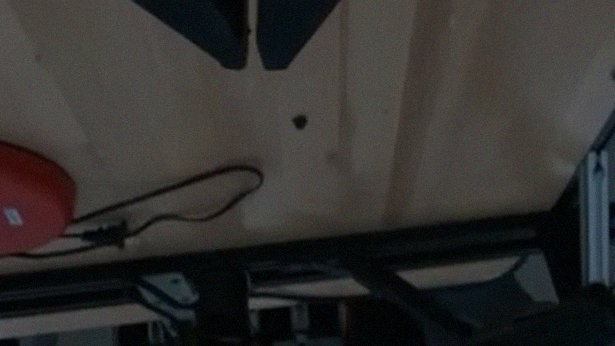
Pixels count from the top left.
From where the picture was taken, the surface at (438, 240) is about 62 centimeters away.
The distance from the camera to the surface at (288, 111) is 44 centimeters.
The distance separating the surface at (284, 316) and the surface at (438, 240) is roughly 171 centimeters.
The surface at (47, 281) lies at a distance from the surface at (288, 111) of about 34 centimeters.
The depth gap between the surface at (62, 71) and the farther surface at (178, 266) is 23 centimeters.
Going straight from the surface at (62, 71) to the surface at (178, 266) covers 28 centimeters.
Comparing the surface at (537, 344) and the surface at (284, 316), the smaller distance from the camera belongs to the surface at (537, 344).
